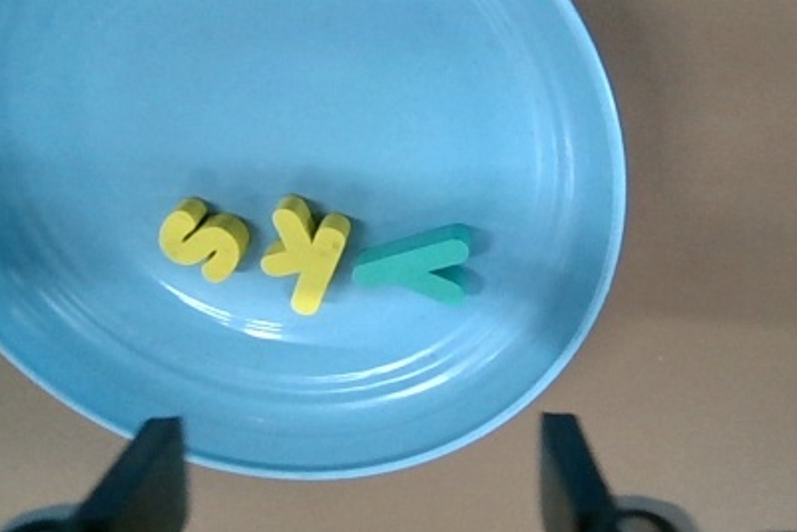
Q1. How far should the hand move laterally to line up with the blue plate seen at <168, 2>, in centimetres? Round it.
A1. 5 centimetres left.

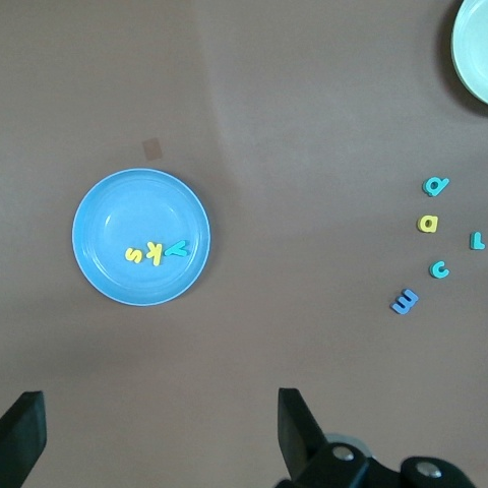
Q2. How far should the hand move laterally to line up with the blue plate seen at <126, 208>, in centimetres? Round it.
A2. 8 centimetres left.

